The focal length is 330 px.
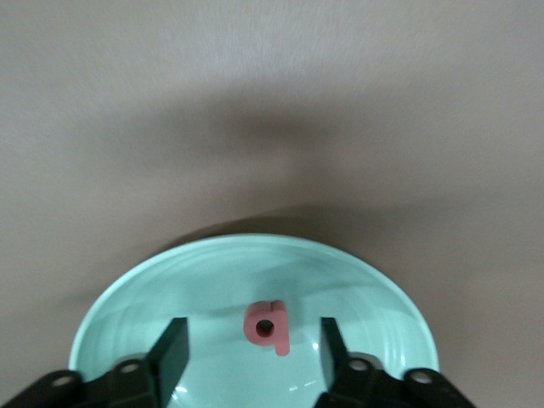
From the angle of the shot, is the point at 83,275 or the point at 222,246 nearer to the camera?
the point at 222,246

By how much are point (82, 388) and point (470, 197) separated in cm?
18.9

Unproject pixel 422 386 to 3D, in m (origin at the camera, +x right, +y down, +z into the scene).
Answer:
(0.045, 0.054, 0.099)

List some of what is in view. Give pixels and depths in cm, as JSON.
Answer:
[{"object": "green plate", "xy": [162, 286], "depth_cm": 17.2}]

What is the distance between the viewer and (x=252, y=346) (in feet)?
0.633

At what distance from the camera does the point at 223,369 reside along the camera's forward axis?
7.80 inches

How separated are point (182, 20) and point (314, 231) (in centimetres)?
11.6

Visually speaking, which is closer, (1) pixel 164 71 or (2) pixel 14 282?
(1) pixel 164 71

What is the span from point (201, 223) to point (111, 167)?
0.051 meters

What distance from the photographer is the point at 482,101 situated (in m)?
0.155

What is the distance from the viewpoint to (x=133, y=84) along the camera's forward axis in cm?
14.8

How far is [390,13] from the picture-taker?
0.141m

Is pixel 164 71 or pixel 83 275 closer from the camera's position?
pixel 164 71

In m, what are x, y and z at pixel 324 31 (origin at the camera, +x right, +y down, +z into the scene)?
(0.022, -0.077, 0.143)

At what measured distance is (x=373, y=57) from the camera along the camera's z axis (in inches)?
5.79

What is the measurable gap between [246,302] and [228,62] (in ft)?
0.401

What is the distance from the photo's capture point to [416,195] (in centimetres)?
17.0

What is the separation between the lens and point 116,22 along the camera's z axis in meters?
0.139
